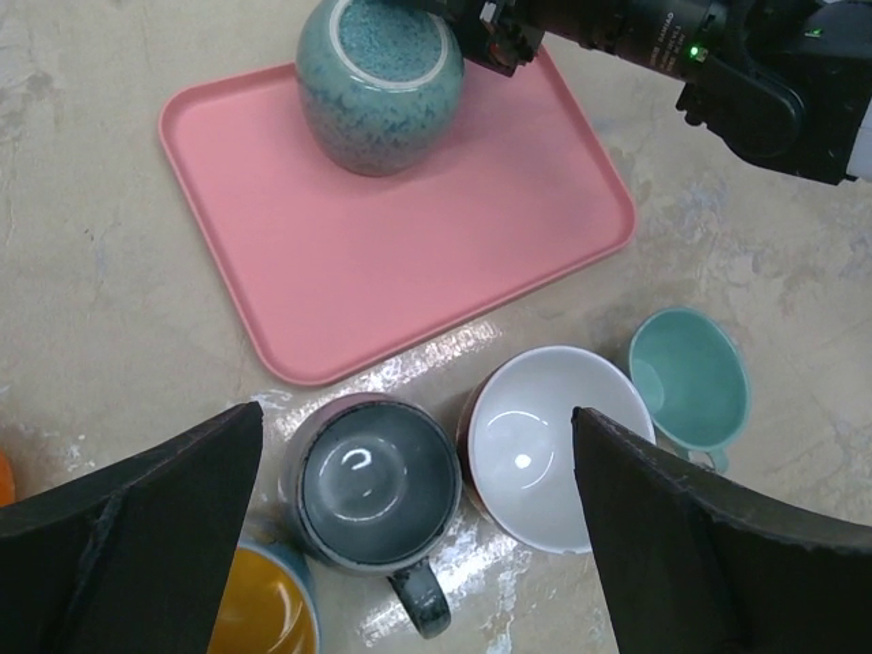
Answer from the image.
**Question:** From the camera's view, is it false that the teal cup is to the right of the gripper?
**Answer:** no

**Question:** Which side of the teal cup, left or right in the camera view, faces away from the yellow-lined mug?
**Answer:** right

**Question:** Which side of the yellow-lined mug do I put my fingers on to slide it farther from the gripper, left or right, in the camera view?
**Answer:** right

**Question:** If the items were numbered upward starting from the bottom of the picture, which of the teal cup or the yellow-lined mug gets the larger number?
**Answer:** the teal cup

**Question:** With y pointing up, when moving the mouse from the yellow-lined mug to the teal cup, is the vertical offset negative or positive?
**Answer:** positive

